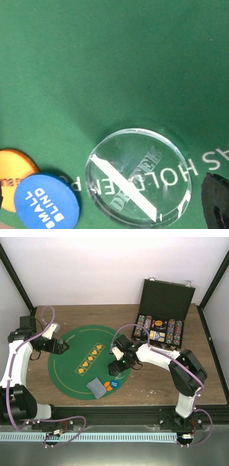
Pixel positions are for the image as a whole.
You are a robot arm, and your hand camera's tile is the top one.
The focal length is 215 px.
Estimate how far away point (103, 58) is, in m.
0.124
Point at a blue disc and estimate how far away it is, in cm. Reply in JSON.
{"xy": [47, 209], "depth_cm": 14.8}
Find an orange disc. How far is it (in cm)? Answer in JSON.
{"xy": [5, 172], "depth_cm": 15.7}
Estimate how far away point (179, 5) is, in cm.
10.8
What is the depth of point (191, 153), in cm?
11.8
